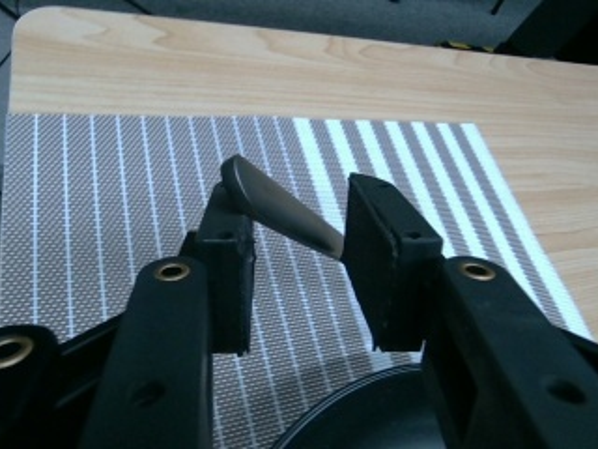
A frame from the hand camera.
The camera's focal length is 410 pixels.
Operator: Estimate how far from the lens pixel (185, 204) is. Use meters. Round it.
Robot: Maybe 0.20 m.
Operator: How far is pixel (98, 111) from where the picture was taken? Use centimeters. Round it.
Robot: About 21 cm.
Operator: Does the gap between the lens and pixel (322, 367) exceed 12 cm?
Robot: yes
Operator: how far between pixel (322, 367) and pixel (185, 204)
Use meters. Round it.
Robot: Just about 0.10 m.
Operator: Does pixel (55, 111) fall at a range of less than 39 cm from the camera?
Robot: yes
